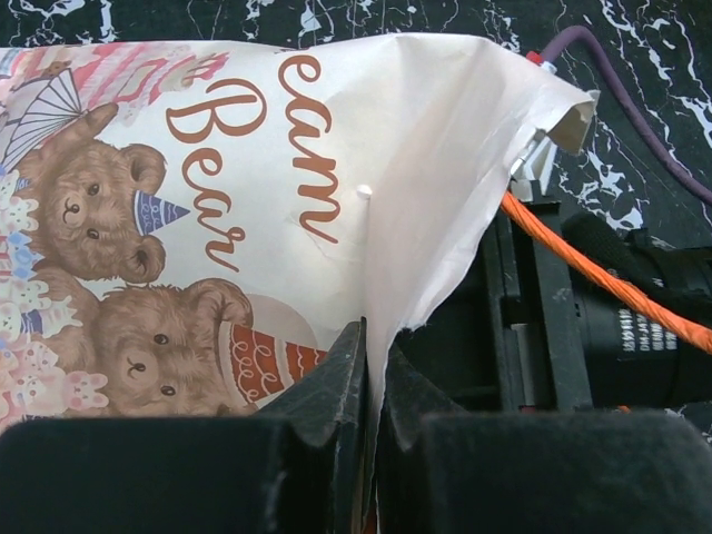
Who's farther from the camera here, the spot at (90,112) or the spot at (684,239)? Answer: The spot at (684,239)
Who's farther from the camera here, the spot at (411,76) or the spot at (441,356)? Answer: The spot at (441,356)
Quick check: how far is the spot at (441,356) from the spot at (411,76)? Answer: About 8.9 centimeters
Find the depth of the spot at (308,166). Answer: About 14.6 centimeters
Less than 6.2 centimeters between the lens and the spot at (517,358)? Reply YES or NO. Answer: NO
